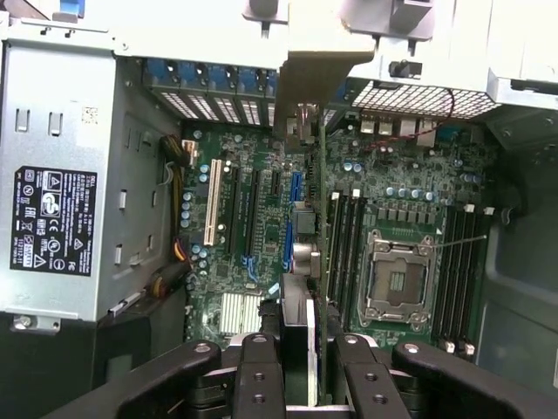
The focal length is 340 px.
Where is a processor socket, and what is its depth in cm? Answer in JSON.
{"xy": [398, 270], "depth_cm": 35.6}
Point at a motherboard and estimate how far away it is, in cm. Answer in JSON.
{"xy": [407, 209], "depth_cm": 35.5}
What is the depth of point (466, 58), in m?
0.369
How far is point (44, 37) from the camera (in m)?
0.202
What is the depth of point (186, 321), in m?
0.358
